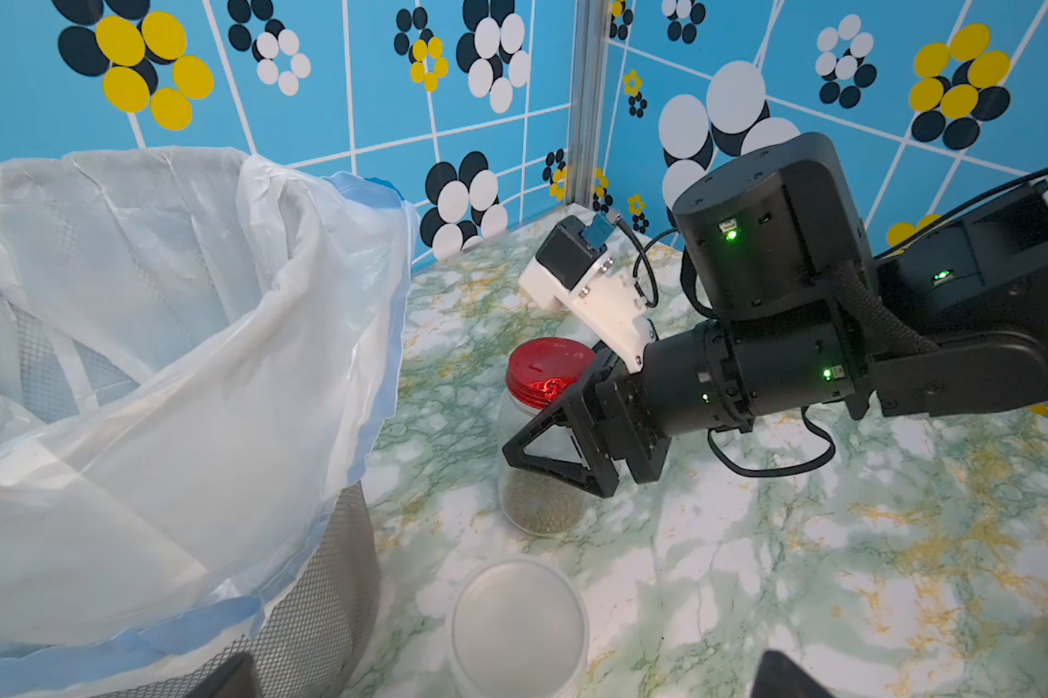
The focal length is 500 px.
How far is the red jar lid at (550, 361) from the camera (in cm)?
36.3
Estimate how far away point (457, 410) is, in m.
0.519
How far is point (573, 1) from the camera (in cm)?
71.9
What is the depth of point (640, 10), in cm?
69.3
